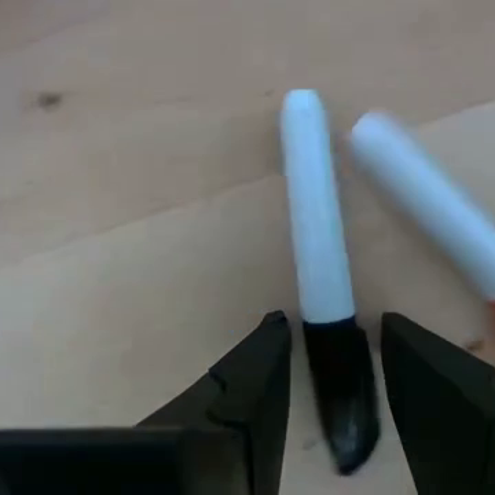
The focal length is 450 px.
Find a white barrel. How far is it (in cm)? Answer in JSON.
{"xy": [492, 261], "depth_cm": 9.4}
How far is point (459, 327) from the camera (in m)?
0.104
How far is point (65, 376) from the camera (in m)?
0.109
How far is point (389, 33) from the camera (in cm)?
9.6
